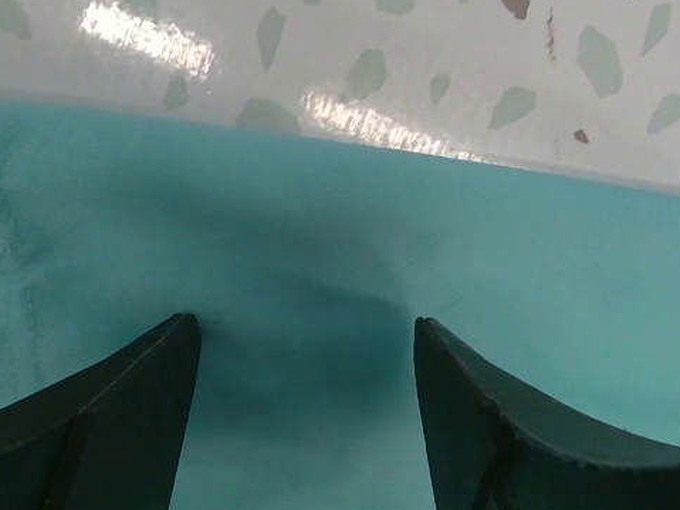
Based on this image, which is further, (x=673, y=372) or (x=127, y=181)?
(x=673, y=372)

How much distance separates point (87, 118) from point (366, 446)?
0.119m

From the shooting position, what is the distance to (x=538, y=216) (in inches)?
6.38

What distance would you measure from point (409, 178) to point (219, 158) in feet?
0.170

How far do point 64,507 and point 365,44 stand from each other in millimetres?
123

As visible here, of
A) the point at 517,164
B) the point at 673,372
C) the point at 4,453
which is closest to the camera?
the point at 4,453

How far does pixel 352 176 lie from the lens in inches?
5.91

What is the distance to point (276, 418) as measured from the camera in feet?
0.520

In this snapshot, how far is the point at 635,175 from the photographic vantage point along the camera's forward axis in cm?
16.7

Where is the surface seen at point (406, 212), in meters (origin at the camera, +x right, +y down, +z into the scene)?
(0.019, -0.012, 0.154)

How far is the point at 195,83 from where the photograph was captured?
141 millimetres

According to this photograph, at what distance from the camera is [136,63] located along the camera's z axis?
0.137 metres

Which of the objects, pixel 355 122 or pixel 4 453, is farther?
pixel 355 122

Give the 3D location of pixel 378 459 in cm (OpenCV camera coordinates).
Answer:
(1.1, 6.1, 16.6)

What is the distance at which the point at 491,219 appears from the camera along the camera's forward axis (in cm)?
15.9

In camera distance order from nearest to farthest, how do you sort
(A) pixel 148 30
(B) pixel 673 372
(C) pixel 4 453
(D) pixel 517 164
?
1. (C) pixel 4 453
2. (A) pixel 148 30
3. (D) pixel 517 164
4. (B) pixel 673 372

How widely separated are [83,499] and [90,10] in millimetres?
112

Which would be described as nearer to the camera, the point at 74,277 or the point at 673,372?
the point at 74,277

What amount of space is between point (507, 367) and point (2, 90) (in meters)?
0.158

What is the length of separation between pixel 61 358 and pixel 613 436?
0.131 meters

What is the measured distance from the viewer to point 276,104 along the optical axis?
145mm

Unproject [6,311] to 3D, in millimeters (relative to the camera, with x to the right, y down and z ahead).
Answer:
(-86, 15, 141)

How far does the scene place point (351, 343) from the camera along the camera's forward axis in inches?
6.23
